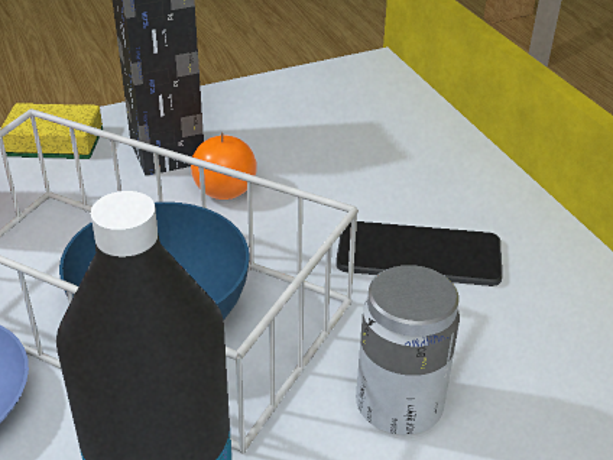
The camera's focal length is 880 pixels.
### I want to know how far point (447, 285) is from the bottle seen at (152, 421). Measure in inches. Leave out the unit.
11.3

### I want to know how far point (505, 175) is from point (609, 371). Measure in inches. Leave out the unit.
11.2

### I want to know how far point (83, 437) is from point (406, 371). Measure in inches. Leave out the unit.
10.5

### I want to know how far point (31, 148) is from point (294, 139). Measure in inches. Leave out the unit.
12.0

### Given the bottle seen at (152, 421) and point (294, 139), return the one closer to the camera.
bottle seen at (152, 421)

### What's the range from the camera to point (406, 371)? Measure in inches. Leave out the unit.
25.4

### How far does point (609, 371) lie from the point of view of this shot? Measure in inches. Leave out the unit.
29.8

